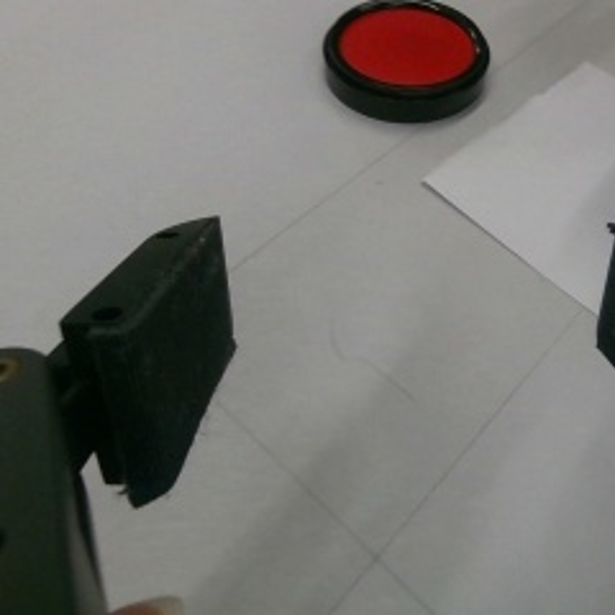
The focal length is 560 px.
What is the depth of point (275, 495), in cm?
14.3
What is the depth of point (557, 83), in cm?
23.8
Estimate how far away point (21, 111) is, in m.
0.217
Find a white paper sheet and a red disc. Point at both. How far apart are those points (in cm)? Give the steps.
White paper sheet: at (593, 160), depth: about 21.4 cm
Red disc: at (403, 44), depth: about 22.9 cm
Gap in the image plane: about 8.9 cm
Depth gap = 22.9 - 21.4 = 1.5 cm
Distance = sqrt(gap in the image plane^2 + depth gap^2) = sqrt(8.9^2 + 1.5^2) = 9.0 cm
